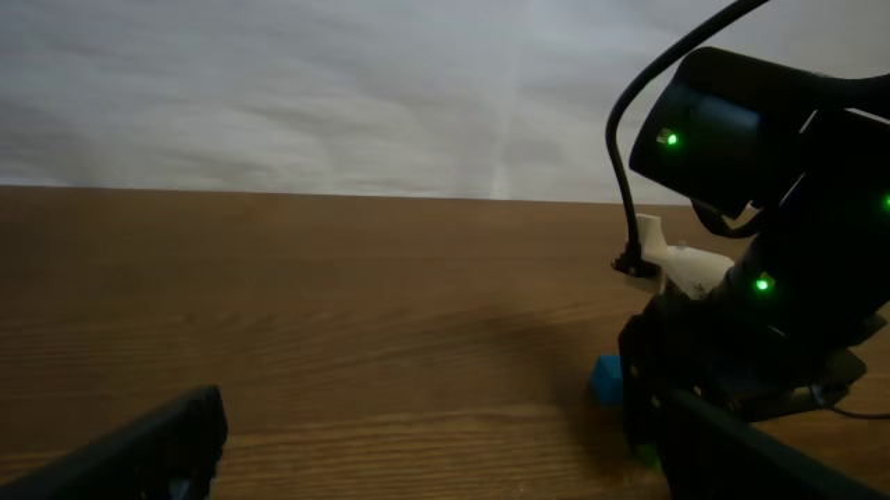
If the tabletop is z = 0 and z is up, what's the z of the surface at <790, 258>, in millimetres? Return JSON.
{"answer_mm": 177}
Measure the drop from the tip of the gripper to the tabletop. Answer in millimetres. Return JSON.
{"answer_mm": 178}
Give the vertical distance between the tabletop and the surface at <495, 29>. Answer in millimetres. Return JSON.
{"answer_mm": 233}
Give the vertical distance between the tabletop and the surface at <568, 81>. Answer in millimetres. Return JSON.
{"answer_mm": 181}
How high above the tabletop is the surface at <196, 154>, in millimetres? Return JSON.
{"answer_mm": 49}
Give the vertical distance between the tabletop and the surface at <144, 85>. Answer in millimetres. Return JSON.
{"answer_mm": 130}
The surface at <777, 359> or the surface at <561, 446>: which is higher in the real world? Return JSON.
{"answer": "surface at <777, 359>"}
